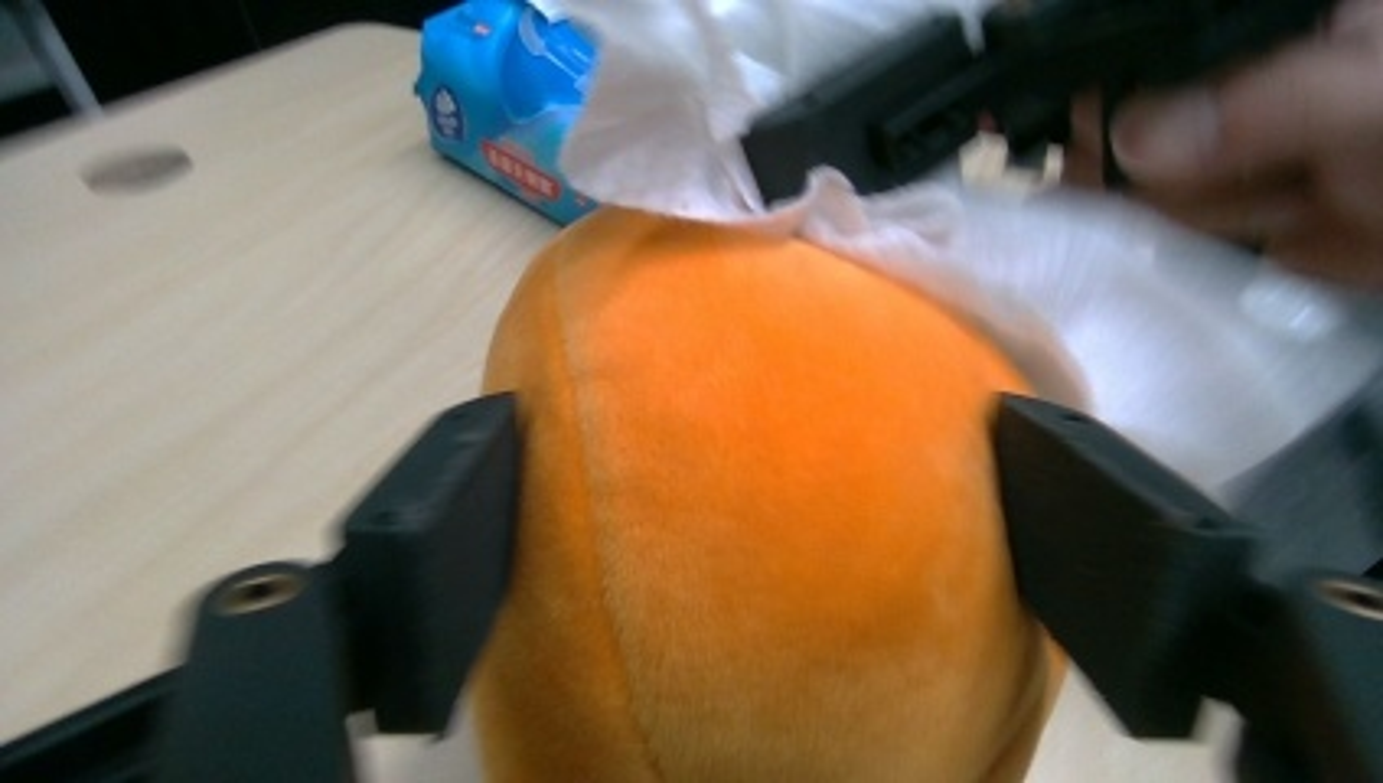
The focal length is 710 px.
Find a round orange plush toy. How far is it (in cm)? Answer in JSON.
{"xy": [764, 628], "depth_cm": 8.3}
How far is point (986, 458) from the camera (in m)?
0.09
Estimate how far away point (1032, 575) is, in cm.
8.6
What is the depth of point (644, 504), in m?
0.10
